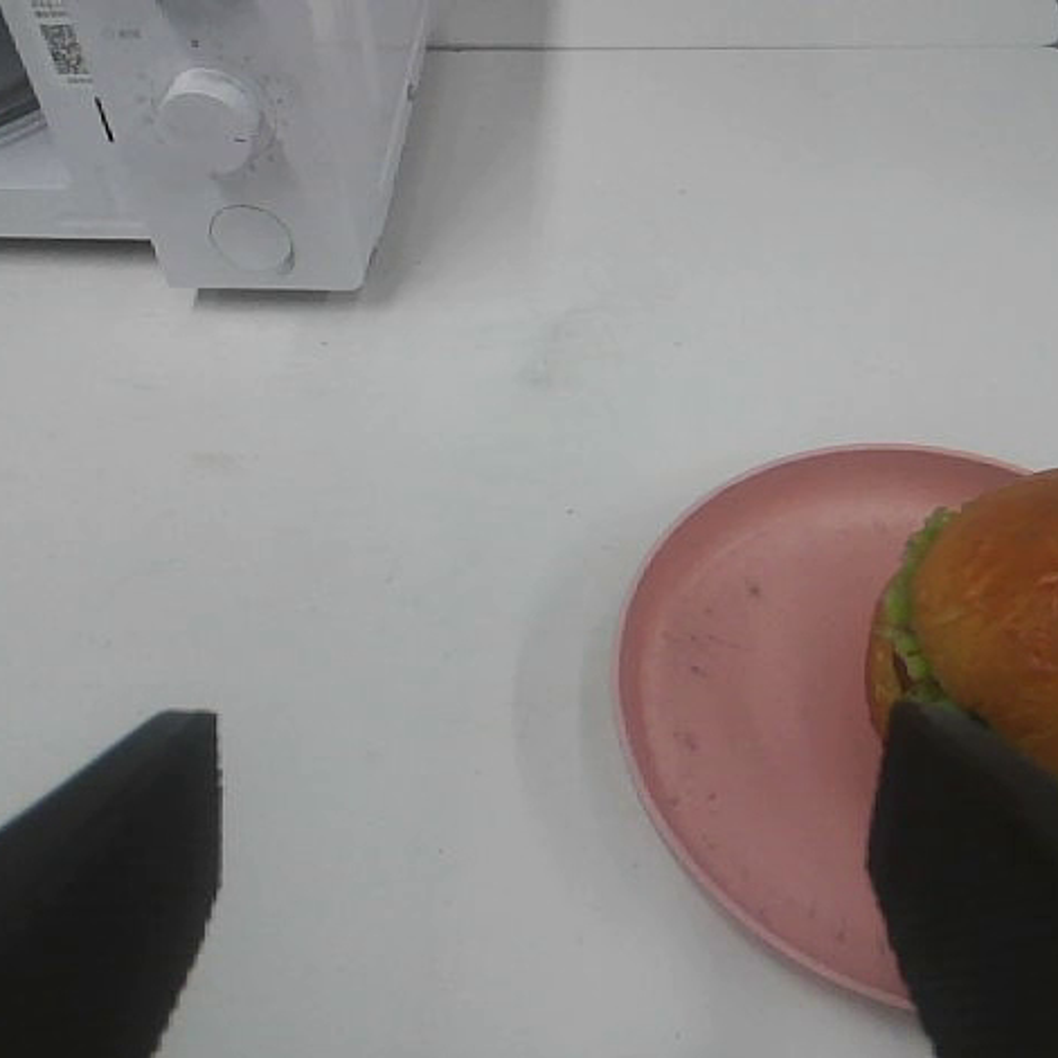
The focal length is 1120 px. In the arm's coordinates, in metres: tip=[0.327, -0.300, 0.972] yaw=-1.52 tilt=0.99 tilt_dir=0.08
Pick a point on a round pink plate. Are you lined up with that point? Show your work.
Round pink plate: at (750, 678)
Going straight down, the gripper lands: below the picture
Gap right in the picture ≈ 0.069 m
Gap up in the picture ≈ 0.133 m
Picture right, in the arm's axes = (cos(yaw), sin(yaw)) = (cos(-1.52), sin(-1.52)) = (0.051, -0.999)
Picture up, in the arm's axes = (-sin(yaw), cos(yaw)) = (0.999, 0.051)
Move = gap right × picture right + gap up × picture up = 0.069 × (0.051, -0.999) + 0.133 × (0.999, 0.051) = (0.136, -0.062) m
New position = tip + move = (0.327, -0.300) + (0.136, -0.062) = (0.463, -0.362) m
Distance to move = √(0.136² + (-0.062)²) = 0.149 m
Lined up (within 0.02 m)? 0.149 ≥ 0.02, so no
